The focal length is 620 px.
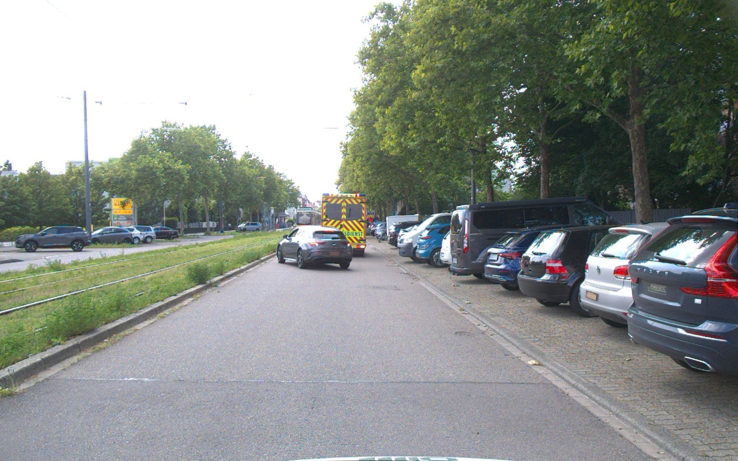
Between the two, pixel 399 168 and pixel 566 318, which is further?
pixel 399 168

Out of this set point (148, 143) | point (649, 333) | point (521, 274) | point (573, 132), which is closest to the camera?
point (649, 333)

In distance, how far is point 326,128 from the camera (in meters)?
47.7

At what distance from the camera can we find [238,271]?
18.7m

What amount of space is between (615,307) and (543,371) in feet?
6.34

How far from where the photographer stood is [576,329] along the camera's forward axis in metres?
9.00

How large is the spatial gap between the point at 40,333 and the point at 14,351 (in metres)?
1.23

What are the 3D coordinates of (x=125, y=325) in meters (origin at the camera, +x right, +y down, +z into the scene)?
(-3.55, 1.34, 8.84)

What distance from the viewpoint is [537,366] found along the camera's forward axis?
7116mm

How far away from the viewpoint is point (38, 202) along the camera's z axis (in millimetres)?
53452

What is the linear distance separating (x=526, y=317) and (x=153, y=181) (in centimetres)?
5120

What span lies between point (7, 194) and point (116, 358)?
47.3 metres

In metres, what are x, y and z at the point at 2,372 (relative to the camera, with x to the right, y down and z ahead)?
(-3.64, 1.36, 6.08)

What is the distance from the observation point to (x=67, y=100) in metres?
20.8

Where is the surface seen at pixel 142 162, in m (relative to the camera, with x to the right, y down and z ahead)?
(-20.93, -5.50, 55.76)

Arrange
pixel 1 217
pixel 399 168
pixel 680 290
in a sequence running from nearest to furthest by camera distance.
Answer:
pixel 680 290, pixel 1 217, pixel 399 168

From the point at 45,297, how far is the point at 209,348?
21.8ft

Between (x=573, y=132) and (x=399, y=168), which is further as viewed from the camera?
(x=399, y=168)

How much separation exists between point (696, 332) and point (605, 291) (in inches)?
121

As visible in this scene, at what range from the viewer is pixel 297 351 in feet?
25.0

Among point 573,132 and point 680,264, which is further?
point 573,132

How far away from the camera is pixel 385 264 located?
25.1 meters

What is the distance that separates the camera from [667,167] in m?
28.8
